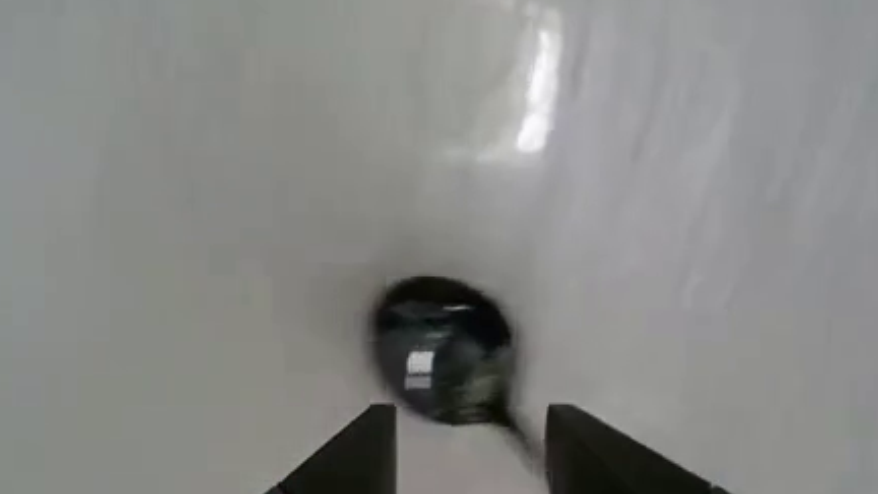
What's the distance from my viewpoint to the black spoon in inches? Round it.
7 inches

